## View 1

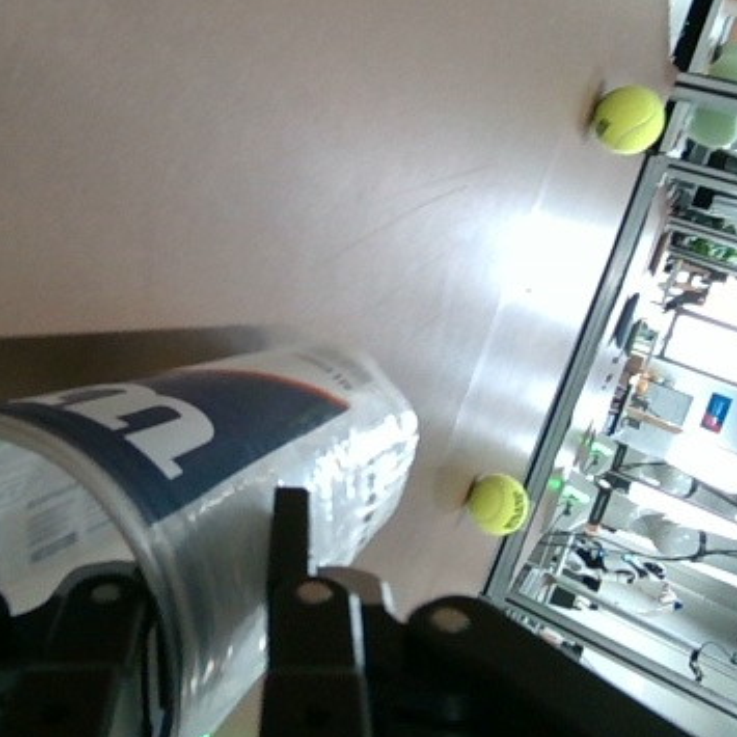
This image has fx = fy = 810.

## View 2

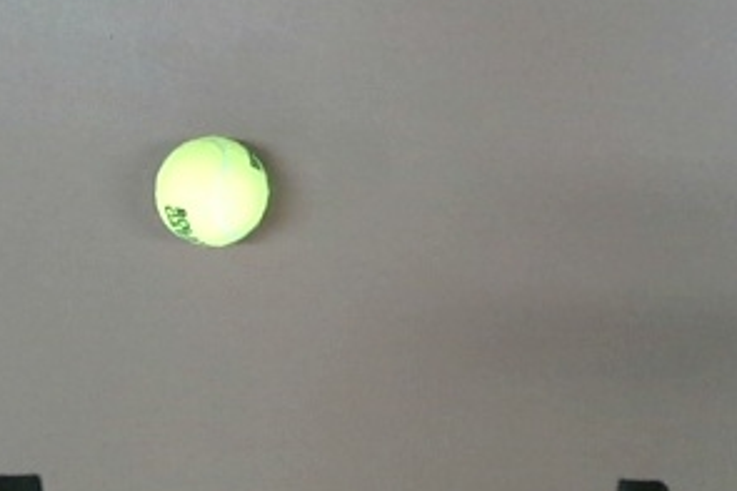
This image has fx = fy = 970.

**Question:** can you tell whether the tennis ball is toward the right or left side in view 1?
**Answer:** right

